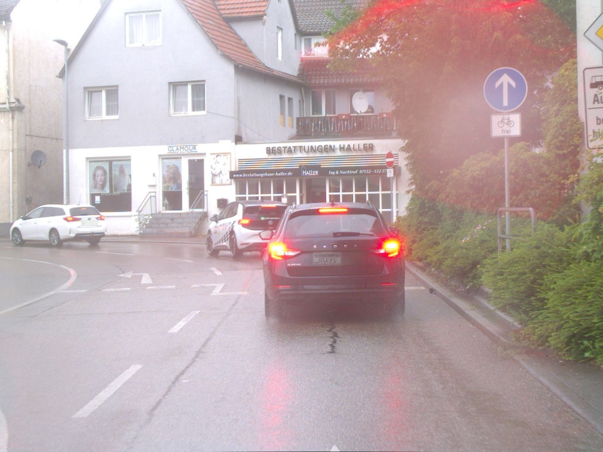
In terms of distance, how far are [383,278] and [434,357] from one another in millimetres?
2725

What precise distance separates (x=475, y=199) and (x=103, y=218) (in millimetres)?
24980

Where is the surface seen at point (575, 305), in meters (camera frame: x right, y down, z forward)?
(2.50, 0.72, 11.77)

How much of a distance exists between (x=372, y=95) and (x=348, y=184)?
19.3 ft

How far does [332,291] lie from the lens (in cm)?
1512

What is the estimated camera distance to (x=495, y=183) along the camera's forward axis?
869 inches

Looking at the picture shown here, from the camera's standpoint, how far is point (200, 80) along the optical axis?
51.9 meters

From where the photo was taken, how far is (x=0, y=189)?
5665cm

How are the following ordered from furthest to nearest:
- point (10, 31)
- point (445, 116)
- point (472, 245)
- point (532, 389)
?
point (10, 31)
point (445, 116)
point (472, 245)
point (532, 389)

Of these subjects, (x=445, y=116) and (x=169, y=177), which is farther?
(x=169, y=177)

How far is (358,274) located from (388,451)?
7.18 meters

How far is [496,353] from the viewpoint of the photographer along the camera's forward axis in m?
12.7

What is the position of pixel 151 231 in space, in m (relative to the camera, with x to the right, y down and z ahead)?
(-6.12, 0.24, 52.69)

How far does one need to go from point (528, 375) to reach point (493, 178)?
11110 millimetres

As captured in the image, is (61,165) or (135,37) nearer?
(135,37)

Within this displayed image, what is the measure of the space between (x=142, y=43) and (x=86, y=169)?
5736mm

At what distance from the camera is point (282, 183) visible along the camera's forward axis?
165 feet

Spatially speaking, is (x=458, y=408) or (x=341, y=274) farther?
(x=341, y=274)

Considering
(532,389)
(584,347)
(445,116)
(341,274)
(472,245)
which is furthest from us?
(445,116)

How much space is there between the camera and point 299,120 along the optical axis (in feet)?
190

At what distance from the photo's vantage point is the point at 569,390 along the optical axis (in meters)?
10.3

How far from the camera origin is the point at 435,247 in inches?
983

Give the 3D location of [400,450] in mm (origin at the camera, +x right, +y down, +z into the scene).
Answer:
(615, 1394, 8061)
